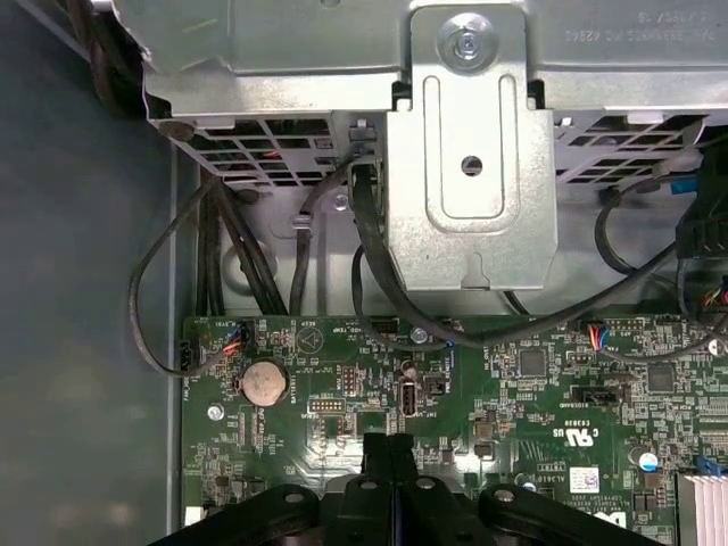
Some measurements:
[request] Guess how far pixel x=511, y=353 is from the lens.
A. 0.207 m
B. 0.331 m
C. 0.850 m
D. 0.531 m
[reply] A. 0.207 m
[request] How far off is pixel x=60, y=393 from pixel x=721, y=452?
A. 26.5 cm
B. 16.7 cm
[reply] A. 26.5 cm
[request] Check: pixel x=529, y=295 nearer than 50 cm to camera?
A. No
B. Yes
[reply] B. Yes
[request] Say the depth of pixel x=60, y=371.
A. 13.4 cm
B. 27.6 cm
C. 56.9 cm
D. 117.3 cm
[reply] A. 13.4 cm
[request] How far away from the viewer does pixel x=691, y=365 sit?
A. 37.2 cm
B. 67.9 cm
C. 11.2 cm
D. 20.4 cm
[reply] D. 20.4 cm
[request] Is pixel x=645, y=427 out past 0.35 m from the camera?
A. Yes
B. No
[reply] B. No
